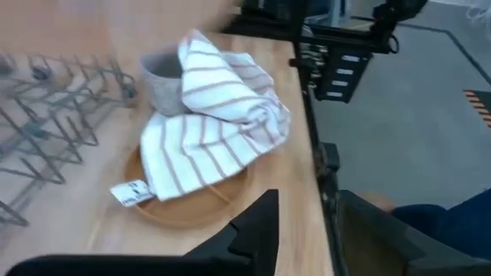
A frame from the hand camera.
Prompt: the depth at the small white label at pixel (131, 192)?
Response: 14.7 inches.

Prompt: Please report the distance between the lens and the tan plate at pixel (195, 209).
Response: 15.6 inches.

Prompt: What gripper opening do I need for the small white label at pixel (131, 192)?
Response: 1.7 inches.

